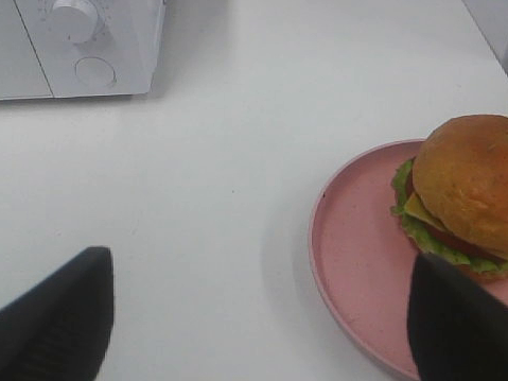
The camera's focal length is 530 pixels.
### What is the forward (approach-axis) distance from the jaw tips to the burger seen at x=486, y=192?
about 7.9 inches

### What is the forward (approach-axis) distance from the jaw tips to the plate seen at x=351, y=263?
about 9.4 inches

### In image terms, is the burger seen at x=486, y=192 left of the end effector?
no

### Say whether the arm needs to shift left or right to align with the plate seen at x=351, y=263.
right

